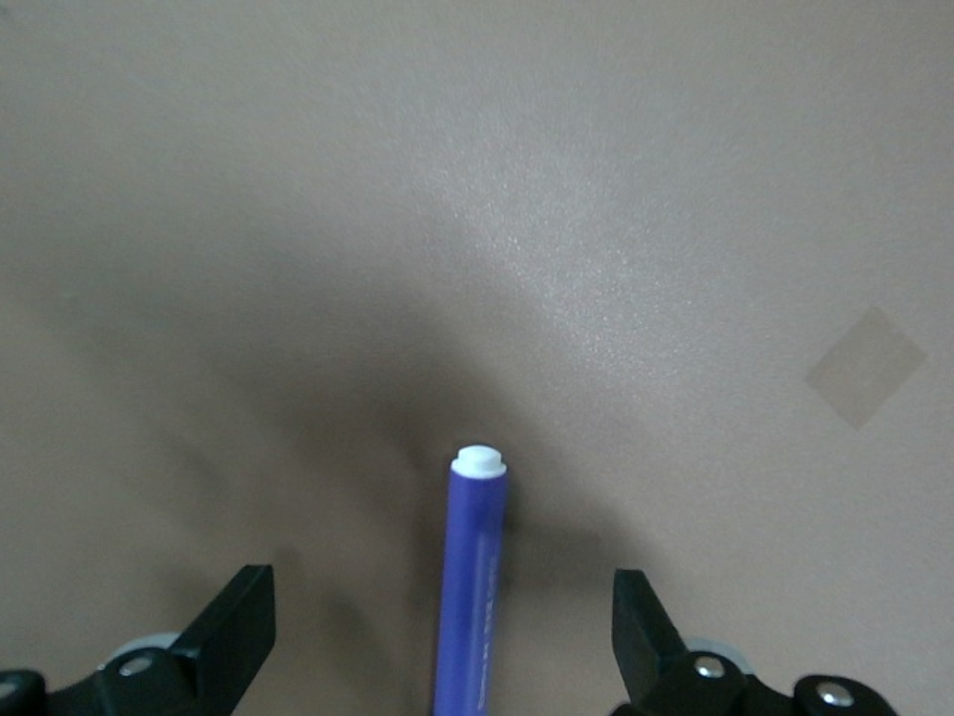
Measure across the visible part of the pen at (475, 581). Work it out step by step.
True span ≈ 1.6 cm
Edge pixels: (442, 579), (498, 583)
Apparent span = √((498 − 442)² + (583 − 579)²) = 56 px
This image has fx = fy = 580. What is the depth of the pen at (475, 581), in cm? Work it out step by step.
Distance from the camera = focal length × true span / apparent span = 580 × 1.6 / 56 = 16.6 cm
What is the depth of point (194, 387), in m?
0.161
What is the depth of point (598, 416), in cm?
16.5
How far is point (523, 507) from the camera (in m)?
0.168
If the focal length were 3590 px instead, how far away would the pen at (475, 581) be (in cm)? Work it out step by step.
Distance from the camera = focal length × true span / apparent span = 3590 × 1.6 / 56 = 102.6 cm
